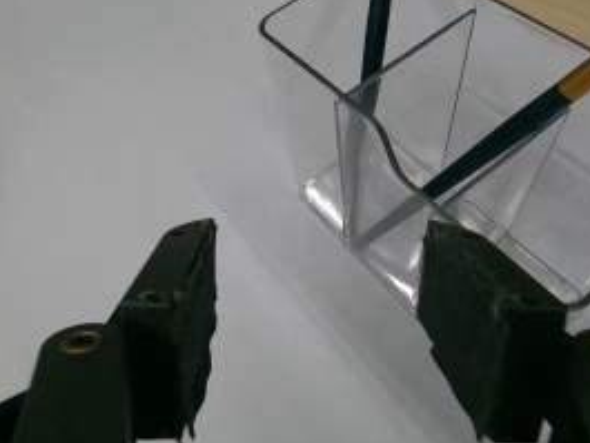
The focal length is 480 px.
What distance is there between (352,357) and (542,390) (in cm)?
13.2

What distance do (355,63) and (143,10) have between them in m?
0.21

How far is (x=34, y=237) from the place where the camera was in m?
0.26

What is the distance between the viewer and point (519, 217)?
0.740 ft

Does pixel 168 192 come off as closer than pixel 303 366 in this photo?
No

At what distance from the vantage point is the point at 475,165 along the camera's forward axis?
0.526 feet

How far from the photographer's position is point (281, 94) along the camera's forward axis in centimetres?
18.4

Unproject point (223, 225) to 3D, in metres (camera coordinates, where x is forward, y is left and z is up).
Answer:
(0.242, 0.036, -0.002)

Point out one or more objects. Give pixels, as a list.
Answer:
- holder (513, 163)

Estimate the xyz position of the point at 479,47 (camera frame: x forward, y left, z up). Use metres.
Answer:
(0.179, -0.067, 0.063)

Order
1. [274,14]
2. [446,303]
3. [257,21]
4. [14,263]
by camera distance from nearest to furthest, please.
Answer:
[446,303] < [274,14] < [14,263] < [257,21]

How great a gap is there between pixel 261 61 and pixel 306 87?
0.15m

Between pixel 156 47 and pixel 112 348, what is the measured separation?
0.30 meters

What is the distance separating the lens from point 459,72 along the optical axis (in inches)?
7.21

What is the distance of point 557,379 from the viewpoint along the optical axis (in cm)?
7.3

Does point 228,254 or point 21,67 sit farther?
point 21,67

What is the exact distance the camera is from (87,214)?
258mm

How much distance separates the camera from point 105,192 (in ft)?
0.87
